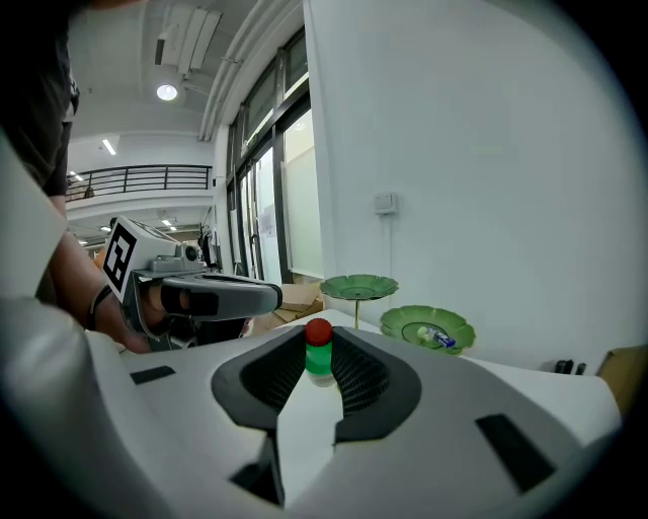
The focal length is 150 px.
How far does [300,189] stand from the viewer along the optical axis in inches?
58.67

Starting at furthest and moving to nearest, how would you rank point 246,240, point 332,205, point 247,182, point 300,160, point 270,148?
point 246,240, point 247,182, point 270,148, point 300,160, point 332,205

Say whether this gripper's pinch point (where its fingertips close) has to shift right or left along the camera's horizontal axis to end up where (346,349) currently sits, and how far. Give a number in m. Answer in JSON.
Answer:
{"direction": "right", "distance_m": 0.023}

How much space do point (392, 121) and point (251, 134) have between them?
3.086 metres

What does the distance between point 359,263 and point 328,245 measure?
0.201 m

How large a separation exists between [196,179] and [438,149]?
5.626 metres

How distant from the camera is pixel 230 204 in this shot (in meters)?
3.509

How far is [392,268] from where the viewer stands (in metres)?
0.608

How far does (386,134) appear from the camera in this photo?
0.520 metres

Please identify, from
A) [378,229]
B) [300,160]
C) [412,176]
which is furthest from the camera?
[300,160]

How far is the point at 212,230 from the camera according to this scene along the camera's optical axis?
3356 millimetres

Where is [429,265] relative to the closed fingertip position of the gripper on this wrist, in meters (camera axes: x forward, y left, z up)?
(0.391, -0.412, 0.015)

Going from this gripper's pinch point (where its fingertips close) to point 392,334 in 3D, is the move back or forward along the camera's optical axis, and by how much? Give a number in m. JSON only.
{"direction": "forward", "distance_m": 0.177}

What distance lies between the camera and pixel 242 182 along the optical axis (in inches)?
105.35

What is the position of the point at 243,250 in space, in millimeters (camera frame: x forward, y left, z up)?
(2956, 1599, 80)

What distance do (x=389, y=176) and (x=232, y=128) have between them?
16.683ft

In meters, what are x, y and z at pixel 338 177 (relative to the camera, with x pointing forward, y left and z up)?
(0.732, -0.091, 0.394)

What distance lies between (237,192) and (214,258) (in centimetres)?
180.4

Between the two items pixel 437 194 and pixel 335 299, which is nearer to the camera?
pixel 437 194

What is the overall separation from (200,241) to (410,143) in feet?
15.155

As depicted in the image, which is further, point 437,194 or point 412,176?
point 412,176

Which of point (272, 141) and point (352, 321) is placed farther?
point (272, 141)

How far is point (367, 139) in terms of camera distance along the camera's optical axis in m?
0.587

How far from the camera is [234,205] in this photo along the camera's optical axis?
3286mm

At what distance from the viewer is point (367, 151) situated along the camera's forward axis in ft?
1.972

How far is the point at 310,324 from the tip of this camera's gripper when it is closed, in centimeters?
0.2

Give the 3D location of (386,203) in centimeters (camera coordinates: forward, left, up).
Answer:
(56.2, -25.9, 20.4)
